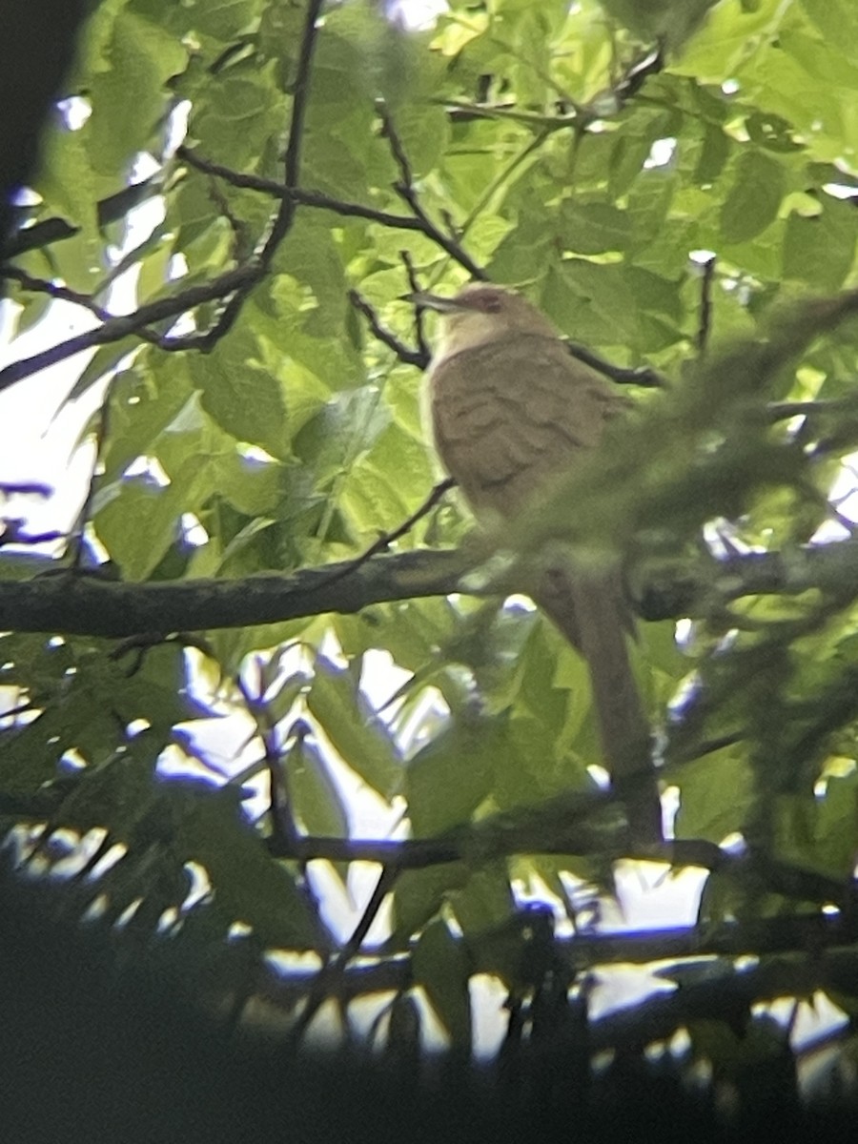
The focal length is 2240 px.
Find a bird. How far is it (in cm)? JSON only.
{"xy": [508, 470], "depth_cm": 100.3}
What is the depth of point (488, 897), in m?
0.954
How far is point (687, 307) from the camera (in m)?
0.983
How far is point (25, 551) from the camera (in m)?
1.028
